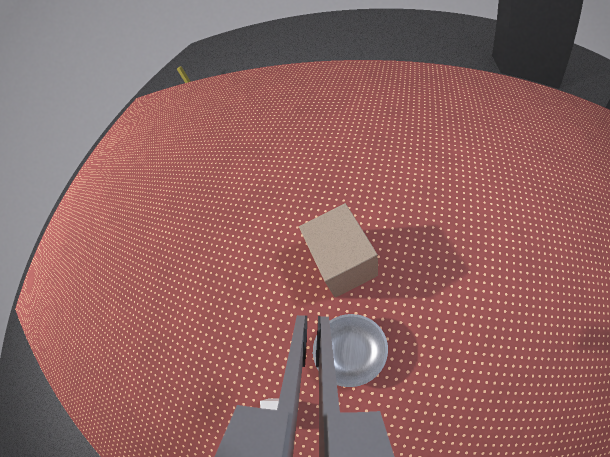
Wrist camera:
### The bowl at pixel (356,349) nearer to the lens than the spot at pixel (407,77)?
yes

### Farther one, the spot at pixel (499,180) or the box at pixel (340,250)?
Given the spot at pixel (499,180) and the box at pixel (340,250), the farther one from the lens is the spot at pixel (499,180).

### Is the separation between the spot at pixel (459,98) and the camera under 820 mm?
yes

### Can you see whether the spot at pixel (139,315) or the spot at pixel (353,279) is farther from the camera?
Of the spot at pixel (139,315) and the spot at pixel (353,279), the one farther from the camera is the spot at pixel (139,315).

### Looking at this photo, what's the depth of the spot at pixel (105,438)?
Relative to the camera, the spot at pixel (105,438) sits at a depth of 283 mm.

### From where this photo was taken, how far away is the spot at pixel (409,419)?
Seen from the camera, the spot at pixel (409,419) lies at a depth of 234 mm.

